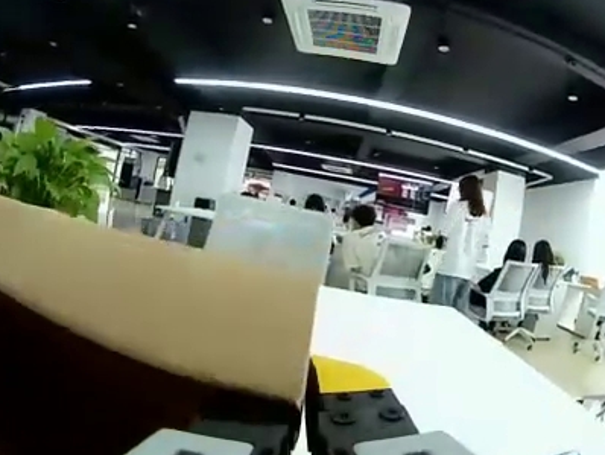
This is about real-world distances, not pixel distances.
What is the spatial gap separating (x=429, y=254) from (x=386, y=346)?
7.090ft

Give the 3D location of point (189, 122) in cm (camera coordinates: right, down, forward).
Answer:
(-191.7, -177.2, 498.8)

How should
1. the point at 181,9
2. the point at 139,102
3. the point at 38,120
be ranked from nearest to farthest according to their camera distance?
the point at 38,120, the point at 181,9, the point at 139,102

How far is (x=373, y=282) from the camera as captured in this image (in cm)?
248.4

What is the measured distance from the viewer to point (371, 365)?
1.610ft

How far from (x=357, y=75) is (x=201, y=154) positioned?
9.459 ft

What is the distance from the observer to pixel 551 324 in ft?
10.469

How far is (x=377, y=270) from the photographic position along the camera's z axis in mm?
2482

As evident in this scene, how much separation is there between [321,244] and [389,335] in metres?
0.528

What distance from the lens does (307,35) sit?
8.021ft

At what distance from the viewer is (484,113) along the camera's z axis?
349.3cm

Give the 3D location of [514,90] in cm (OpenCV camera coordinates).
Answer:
(237.4, -147.4, 273.9)

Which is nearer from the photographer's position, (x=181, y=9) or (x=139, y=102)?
(x=181, y=9)

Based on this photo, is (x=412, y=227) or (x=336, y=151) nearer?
(x=412, y=227)

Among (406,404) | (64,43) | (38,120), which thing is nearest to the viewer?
(406,404)

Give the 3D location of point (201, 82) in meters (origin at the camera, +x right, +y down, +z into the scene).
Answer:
(-1.408, -2.016, 3.998)

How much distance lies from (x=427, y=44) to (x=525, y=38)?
0.958m

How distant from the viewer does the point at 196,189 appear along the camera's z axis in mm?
5031

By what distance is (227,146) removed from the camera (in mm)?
4971

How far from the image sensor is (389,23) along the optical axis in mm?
2024

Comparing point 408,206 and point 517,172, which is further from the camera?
point 517,172

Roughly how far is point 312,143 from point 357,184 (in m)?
0.989

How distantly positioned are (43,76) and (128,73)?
1797 millimetres
